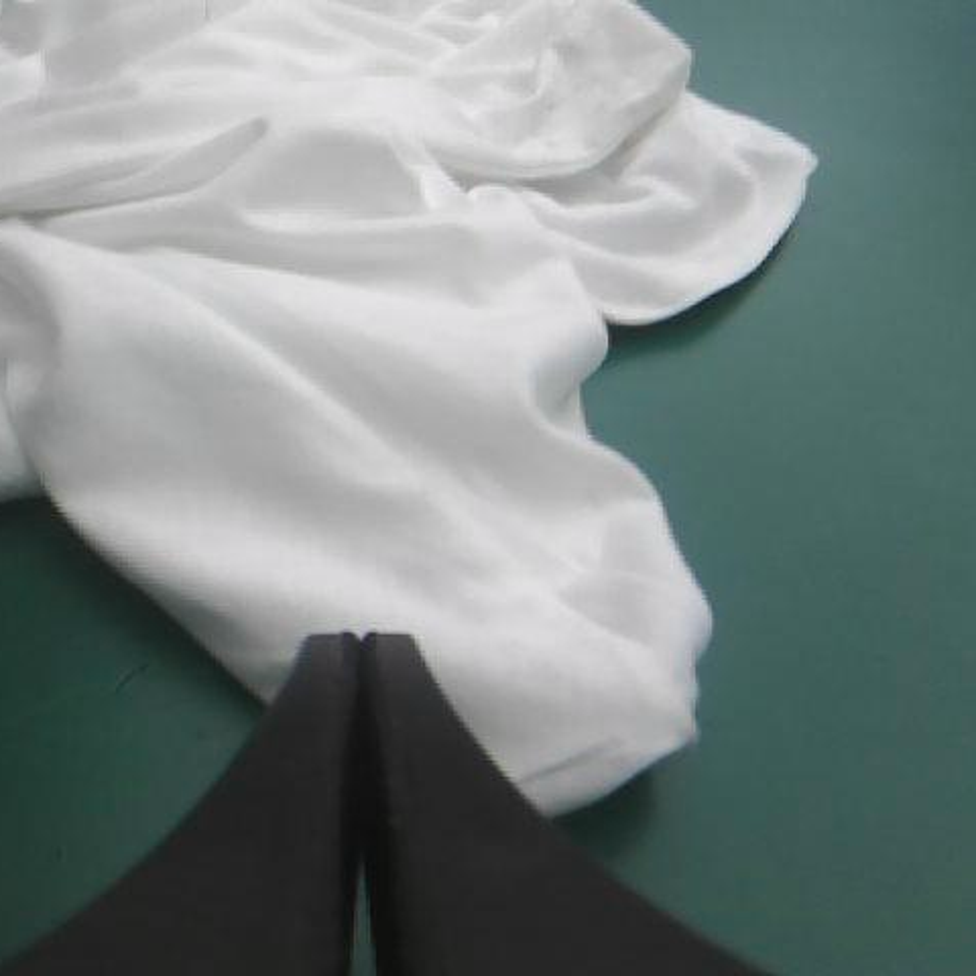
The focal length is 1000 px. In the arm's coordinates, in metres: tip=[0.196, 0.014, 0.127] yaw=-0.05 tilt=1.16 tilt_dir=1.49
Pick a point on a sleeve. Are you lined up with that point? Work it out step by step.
Sleeve: at (680, 212)
Going straight down, the gripper lands at: (325, 871)
Offset right in the picture ≈ 0.097 m
Offset up in the picture ≈ 0.186 m
Picture right, in the arm's axes = (cos(yaw), sin(yaw)) = (cos(-0.05), sin(-0.05)) = (0.999, -0.050)
Picture up, in the arm's axes = (-sin(yaw), cos(yaw)) = (0.050, 0.999)
Move = offset right × picture right + offset up × picture up = 0.097 × (0.999, -0.050) + 0.186 × (0.050, 0.999) = (0.106, 0.181) m
Goal = tip + move = (0.196, 0.014) + (0.106, 0.181) = (0.302, 0.195) m
Distance to move = √(0.106² + 0.181²) = 0.210 m
Lined up (within 0.02 m)? 0.210 ≥ 0.02, so no
